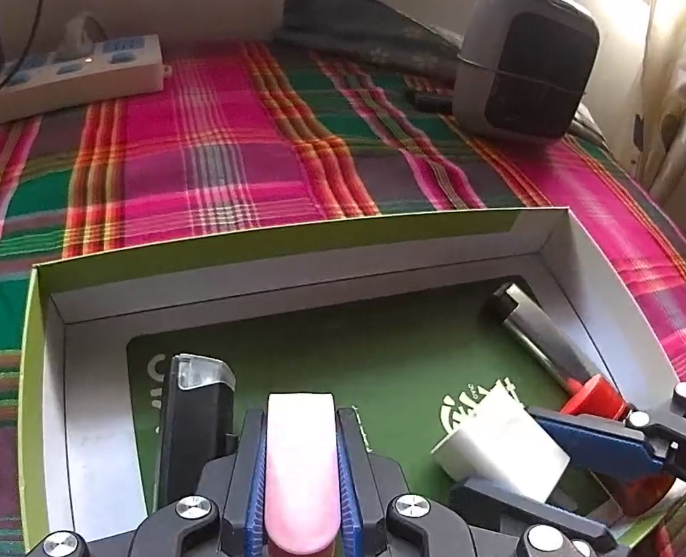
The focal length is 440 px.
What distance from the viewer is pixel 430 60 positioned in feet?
1.249

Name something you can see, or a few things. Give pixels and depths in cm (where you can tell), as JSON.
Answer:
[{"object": "shallow green-rimmed cardboard box", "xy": [298, 234], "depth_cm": 15.6}, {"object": "clear cap", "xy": [203, 373]}, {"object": "pink-and-green plaid cloth", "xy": [189, 170], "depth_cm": 21.8}, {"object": "white power strip", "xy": [28, 97], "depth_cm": 23.2}]

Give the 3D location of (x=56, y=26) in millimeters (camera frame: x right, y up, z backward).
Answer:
(-249, 237, -282)

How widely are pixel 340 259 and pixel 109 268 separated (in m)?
0.087

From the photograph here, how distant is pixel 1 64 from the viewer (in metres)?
0.234

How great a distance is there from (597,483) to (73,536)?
18.3 cm

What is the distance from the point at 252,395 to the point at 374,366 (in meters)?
0.047

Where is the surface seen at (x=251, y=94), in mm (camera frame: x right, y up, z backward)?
(-65, 137, -297)

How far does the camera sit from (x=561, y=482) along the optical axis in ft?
0.470

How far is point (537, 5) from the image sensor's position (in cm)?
24.0

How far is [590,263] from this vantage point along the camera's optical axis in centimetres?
19.4

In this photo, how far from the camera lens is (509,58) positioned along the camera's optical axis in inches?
10.46

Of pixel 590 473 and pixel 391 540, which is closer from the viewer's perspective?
pixel 391 540

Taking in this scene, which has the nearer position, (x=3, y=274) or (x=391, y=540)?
(x=391, y=540)

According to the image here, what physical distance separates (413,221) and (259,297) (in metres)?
0.068

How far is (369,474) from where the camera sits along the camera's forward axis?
0.283ft

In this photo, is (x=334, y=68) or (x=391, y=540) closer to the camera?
(x=391, y=540)

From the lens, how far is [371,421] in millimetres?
147
